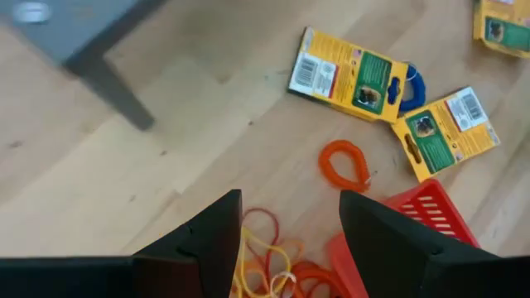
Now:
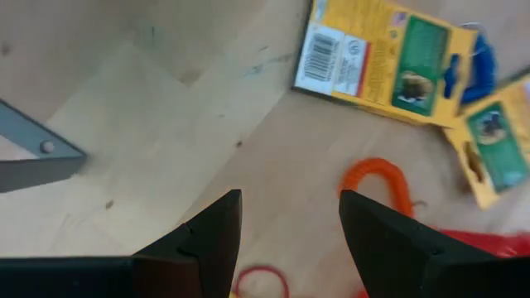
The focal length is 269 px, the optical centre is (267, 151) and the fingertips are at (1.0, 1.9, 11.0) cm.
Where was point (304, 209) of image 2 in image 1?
[292, 172]
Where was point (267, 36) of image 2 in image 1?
[273, 58]
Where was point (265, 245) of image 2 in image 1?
[263, 194]
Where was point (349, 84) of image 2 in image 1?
[324, 90]
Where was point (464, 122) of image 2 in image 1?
[404, 121]
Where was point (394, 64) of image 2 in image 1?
[354, 80]
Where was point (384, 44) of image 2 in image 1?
[348, 67]
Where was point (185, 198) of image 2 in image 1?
[211, 155]
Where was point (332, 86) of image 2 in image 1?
[313, 90]
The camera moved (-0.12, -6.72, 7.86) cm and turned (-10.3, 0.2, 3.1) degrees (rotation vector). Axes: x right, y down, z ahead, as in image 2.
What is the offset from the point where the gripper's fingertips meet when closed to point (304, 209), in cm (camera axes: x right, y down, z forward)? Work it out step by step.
In image 1: (292, 172)
Lens distortion: small
With the camera's turn undone = (292, 172) rotated by (10.3, -0.2, -3.1) degrees = (291, 122)
Shift in y = 122 - 209 = -87 px
Pixels from centre = 122 - 151 = -29 px
Depth = (focal length * move down - pixels from centre * move ahead) / shift = (269 * (-6.72) - (-29) * 7.86) / (-87) = (-1807.68 - (-227.94)) / (-87) = -1579.74 / (-87) = 18.2 cm
Right of the camera = (x - centre x) * depth / focal length = (304 - 267) * 18.2 / 269 = 2.5 cm
Down from the camera = (y - centre y) * depth / focal length = (209 - 151) * 18.2 / 269 = 3.9 cm
Offset = (right, down, depth) - fingertips = (2.5, 3.9, 18.2) - (1.0, 1.9, 11.0) = (1.5, 2.0, 7.2) cm
Between the fingers? no
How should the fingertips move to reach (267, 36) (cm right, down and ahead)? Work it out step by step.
In image 1: (273, 58)
Lens distortion: small
With the camera's turn undone = (273, 58) rotated by (10.3, -0.2, -3.1) degrees = (266, -1)
Shift in y = -1 - 36 = -37 px
Pixels from centre = -1 - 151 = -152 px
Depth = (focal length * move down - pixels from centre * move ahead) / shift = (269 * (-6.72) - (-152) * 7.86) / (-37) = (-1807.68 - (-1194.72)) / (-37) = -612.96 / (-37) = 16.6 cm
Right of the camera = (x - centre x) * depth / focal length = (267 - 267) * 16.6 / 269 = 0.0 cm
Down from the camera = (y - centre y) * depth / focal length = (36 - 151) * 16.6 / 269 = -7.1 cm
Offset = (right, down, depth) - fingertips = (0.0, -7.1, 16.6) - (1.0, 1.9, 11.0) = (-1.0, -9.0, 5.6) cm
Between the fingers? no
